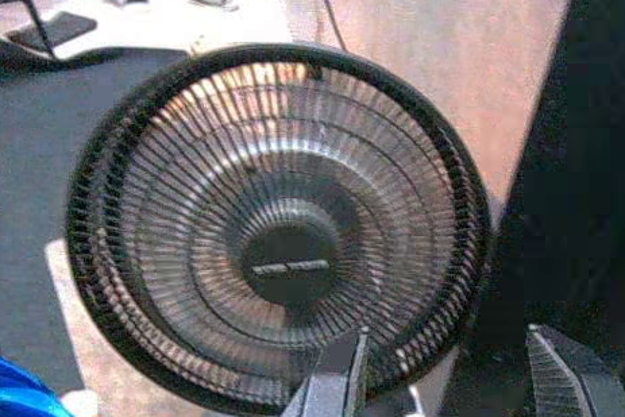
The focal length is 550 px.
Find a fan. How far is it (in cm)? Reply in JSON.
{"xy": [281, 226], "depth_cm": 45.9}
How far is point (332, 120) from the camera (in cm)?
43.2
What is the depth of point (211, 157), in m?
0.43
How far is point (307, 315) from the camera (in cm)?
50.1
